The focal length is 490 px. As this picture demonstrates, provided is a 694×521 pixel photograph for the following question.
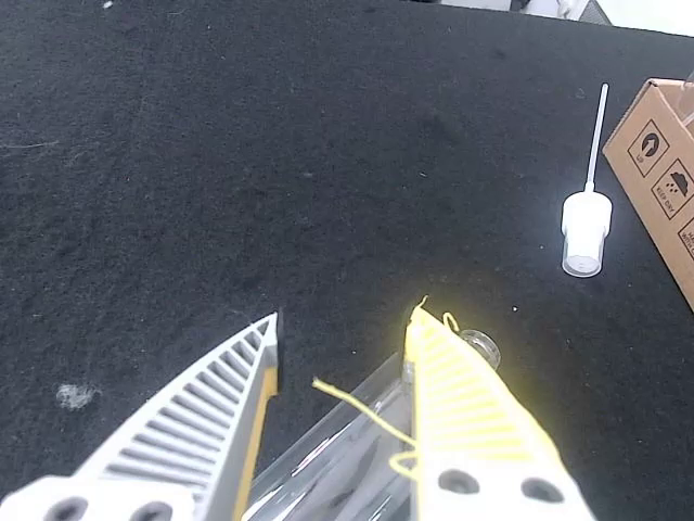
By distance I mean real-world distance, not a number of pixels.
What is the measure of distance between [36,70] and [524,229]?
0.31 m

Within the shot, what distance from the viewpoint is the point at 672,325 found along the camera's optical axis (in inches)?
9.38

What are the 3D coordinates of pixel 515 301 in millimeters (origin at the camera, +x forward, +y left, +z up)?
(237, -88, -22)

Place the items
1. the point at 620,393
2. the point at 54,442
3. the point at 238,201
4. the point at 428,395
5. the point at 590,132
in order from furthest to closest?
1. the point at 590,132
2. the point at 238,201
3. the point at 620,393
4. the point at 54,442
5. the point at 428,395

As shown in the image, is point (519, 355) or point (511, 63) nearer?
point (519, 355)

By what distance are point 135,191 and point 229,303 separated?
3.32 inches

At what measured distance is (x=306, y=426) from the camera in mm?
191

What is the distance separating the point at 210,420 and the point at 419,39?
35.9cm

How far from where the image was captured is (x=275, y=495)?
0.573ft

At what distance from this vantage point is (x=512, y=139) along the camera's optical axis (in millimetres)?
314

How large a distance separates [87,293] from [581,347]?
0.22 metres

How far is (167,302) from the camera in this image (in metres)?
0.22

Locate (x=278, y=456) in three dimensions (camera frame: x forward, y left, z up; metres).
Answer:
(0.183, 0.020, -0.075)

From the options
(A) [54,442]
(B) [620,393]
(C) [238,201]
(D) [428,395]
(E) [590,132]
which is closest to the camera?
(D) [428,395]

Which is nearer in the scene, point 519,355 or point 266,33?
point 519,355

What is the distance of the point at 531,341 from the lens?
0.23 m

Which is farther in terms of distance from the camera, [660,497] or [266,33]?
[266,33]

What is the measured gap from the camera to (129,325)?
0.680 ft

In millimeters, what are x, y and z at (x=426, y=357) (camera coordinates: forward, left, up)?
(110, -21, -23)

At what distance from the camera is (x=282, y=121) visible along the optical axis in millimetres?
301

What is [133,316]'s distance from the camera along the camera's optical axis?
0.689ft

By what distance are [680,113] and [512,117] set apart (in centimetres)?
9.5

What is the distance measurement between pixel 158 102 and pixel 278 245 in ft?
0.43
